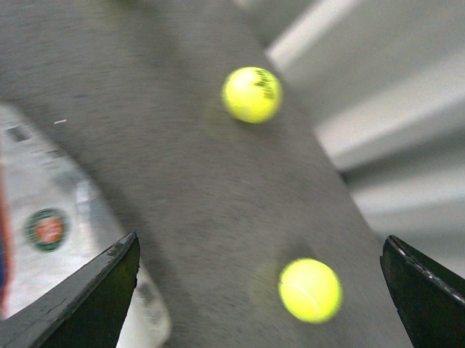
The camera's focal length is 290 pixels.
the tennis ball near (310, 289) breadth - 67 mm
